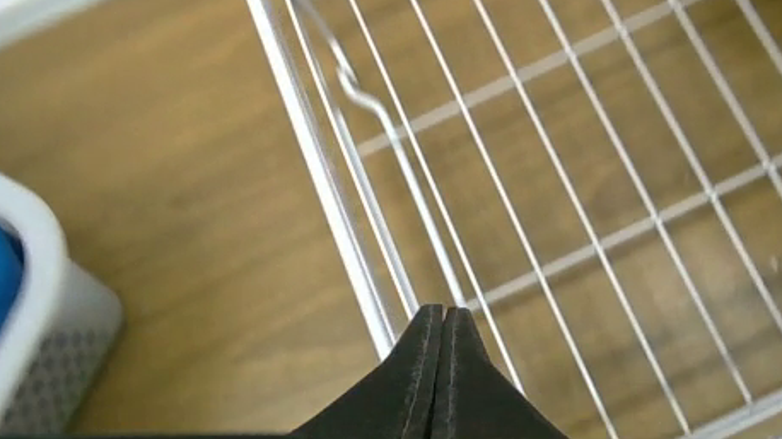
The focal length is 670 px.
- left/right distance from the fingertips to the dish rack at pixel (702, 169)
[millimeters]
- right by 118 millimeters
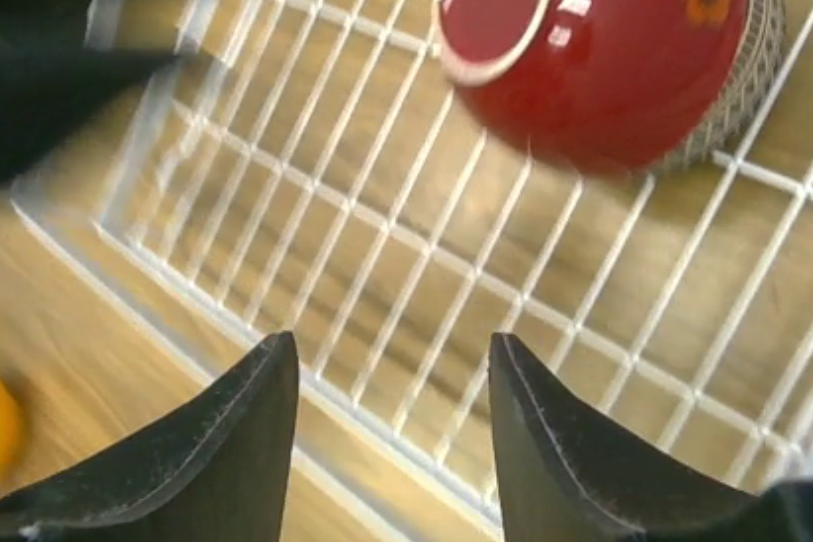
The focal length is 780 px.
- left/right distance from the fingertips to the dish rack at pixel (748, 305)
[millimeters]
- right by 143 millimeters
